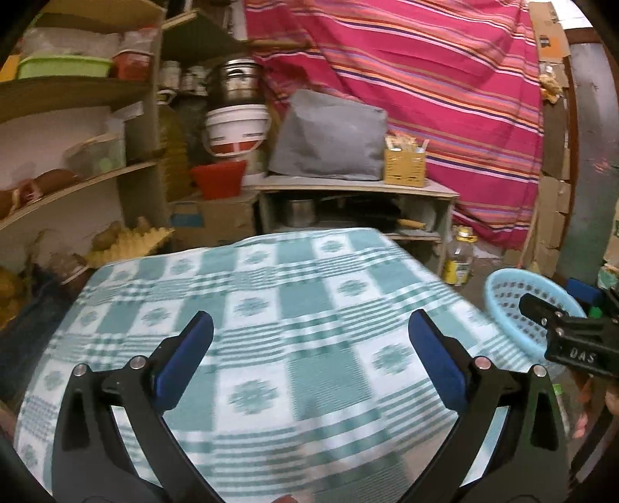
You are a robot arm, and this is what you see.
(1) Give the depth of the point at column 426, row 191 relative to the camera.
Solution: 770 millimeters
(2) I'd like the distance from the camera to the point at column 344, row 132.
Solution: 819 millimeters
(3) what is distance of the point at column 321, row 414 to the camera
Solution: 184 millimeters
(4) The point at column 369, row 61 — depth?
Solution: 868 millimeters
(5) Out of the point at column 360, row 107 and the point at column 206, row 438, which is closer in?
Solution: the point at column 206, row 438
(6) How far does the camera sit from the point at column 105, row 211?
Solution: 682 millimeters
